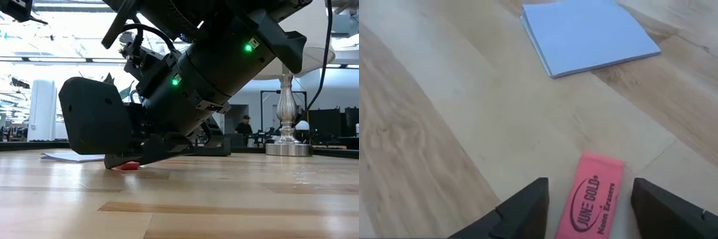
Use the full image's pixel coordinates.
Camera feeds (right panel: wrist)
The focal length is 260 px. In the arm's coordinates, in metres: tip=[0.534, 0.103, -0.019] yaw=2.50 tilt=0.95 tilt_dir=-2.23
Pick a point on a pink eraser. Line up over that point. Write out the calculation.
Pink eraser: pixel (592, 213)
Going straight down, the gripper lands at: (592, 186)
Gap right in the image ≈ -0.001 m
Gap up in the image ≈ -0.015 m
Image right, in the arm's axes = (cos(yaw), sin(yaw)) = (cos(2.50), sin(2.50)) = (-0.801, 0.598)
Image up, in the arm's axes = (-sin(yaw), cos(yaw)) = (-0.598, -0.801)
Move = gap right × image right + gap up × image up = -0.001 × (-0.801, 0.598) + (-0.015) × (-0.598, -0.801) = (0.010, 0.011) m
Goal = tip + move = (0.534, 0.103) + (0.010, 0.011) = (0.544, 0.114) m
Length of the move = √(0.010² + 0.011²) = 0.015 m
Lined up already (within 0.02 m)? 0.015 < 0.02, so yes
